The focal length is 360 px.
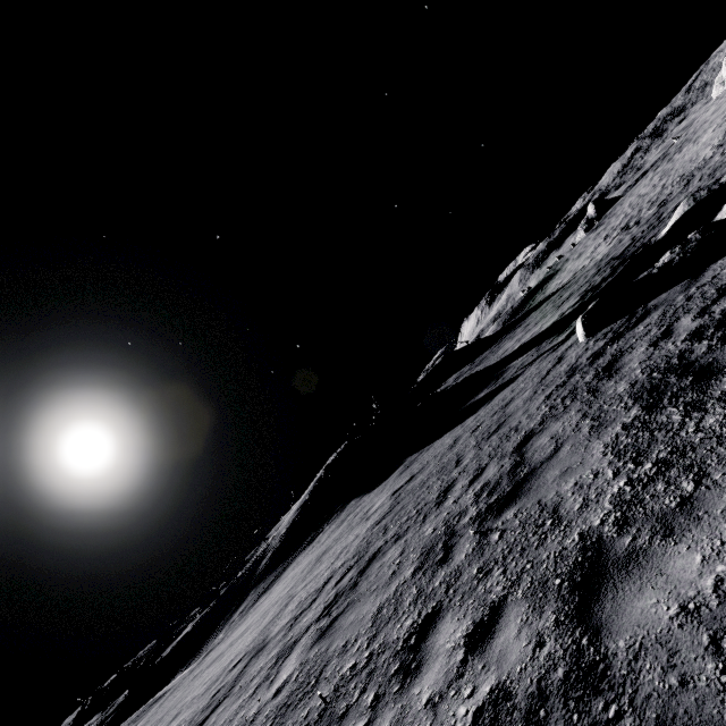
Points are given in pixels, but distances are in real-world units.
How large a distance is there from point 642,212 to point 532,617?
53044 mm

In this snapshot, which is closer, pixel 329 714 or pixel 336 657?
pixel 329 714

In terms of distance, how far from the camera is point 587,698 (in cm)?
229

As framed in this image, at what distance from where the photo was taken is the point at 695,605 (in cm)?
227

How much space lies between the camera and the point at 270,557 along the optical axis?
21.8m

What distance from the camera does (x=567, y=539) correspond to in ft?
12.2

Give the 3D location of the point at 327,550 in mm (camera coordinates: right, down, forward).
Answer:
(-1274, 6695, 12945)

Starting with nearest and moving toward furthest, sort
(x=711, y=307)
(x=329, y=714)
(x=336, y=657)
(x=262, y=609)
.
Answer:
1. (x=329, y=714)
2. (x=336, y=657)
3. (x=711, y=307)
4. (x=262, y=609)

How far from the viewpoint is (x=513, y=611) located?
342 cm

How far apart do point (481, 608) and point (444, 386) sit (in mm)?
42859

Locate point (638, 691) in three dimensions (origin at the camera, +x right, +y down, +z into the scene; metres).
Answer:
(1.60, 1.91, 2.11)

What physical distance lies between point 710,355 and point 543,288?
80703mm

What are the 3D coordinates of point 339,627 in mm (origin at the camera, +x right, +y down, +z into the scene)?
(-397, 4518, 6191)

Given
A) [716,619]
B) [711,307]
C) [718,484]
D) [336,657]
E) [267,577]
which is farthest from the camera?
[267,577]

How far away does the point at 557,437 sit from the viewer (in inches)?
238

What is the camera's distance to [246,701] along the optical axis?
6695 mm

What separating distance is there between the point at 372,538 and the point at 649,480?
7343mm

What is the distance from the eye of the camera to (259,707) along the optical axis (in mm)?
5996

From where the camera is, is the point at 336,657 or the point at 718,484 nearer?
the point at 718,484

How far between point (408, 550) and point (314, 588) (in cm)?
451

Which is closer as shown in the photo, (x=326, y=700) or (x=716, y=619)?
(x=716, y=619)

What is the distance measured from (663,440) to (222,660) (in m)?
13.7

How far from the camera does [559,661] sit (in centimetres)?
263
